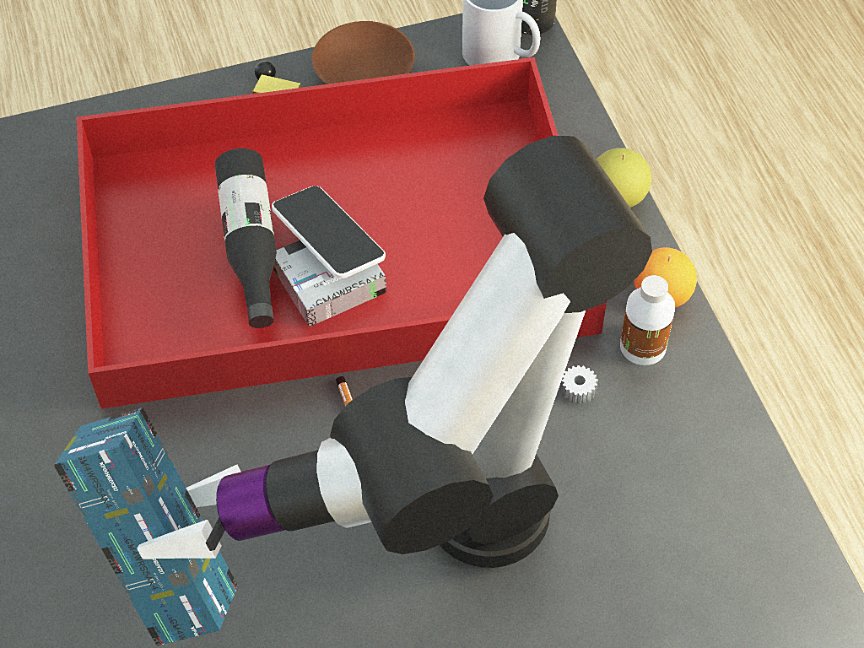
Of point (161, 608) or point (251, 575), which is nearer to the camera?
point (161, 608)

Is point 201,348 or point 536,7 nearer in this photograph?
point 201,348

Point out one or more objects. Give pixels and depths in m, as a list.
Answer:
- bottle (248, 229): 1.735 m
- ball (265, 69): 1.976 m

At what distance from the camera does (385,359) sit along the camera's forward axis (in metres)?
1.71

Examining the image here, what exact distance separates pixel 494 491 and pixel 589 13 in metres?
1.85

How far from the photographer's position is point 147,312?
177.0 cm

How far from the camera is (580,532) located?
159.6 centimetres

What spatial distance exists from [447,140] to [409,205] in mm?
123

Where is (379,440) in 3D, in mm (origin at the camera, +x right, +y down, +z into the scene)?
(-44, 97, 1210)

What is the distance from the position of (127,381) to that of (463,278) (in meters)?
0.43

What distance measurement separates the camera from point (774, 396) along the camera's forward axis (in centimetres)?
253.6

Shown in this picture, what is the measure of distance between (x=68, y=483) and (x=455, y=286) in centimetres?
64.6

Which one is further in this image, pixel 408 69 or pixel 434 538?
pixel 408 69

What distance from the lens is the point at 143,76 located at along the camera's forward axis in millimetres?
3000

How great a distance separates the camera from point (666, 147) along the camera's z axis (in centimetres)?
287.5

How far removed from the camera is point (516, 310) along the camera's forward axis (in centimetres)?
120.3

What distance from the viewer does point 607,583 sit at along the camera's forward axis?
1561mm

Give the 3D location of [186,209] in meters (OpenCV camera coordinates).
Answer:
(-0.315, -0.147, 1.864)
